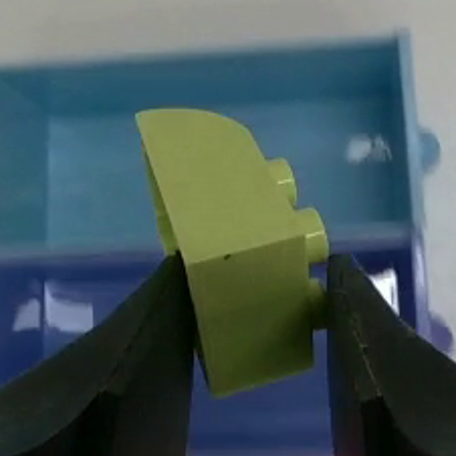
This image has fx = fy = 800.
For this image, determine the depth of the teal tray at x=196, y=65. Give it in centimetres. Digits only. 31.6
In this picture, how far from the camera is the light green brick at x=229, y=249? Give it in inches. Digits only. 5.0
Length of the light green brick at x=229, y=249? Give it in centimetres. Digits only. 5.4
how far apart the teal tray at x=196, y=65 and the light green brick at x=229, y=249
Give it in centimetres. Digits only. 19.9
